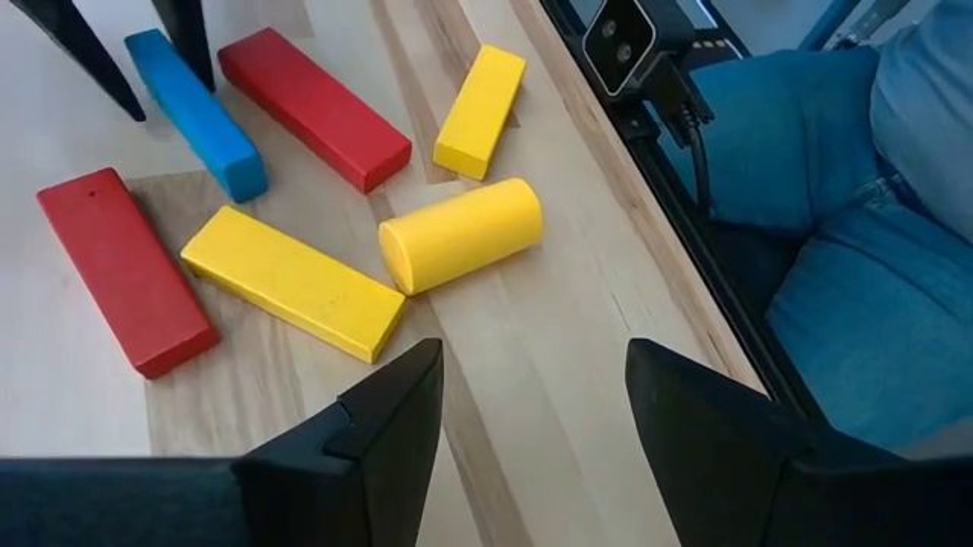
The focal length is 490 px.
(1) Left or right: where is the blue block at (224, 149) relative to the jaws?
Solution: Left
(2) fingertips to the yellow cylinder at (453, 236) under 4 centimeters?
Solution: Nope
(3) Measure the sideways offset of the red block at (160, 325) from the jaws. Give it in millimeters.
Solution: 116 millimeters left
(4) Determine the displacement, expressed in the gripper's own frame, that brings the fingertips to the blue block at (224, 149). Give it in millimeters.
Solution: 108 millimeters left, 39 millimeters up and 88 millimeters forward
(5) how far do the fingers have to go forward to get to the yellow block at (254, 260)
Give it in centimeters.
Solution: Around 6.8 centimeters
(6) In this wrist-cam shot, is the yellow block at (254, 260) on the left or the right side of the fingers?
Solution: Left
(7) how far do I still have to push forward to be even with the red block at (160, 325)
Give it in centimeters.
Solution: Around 4.5 centimeters
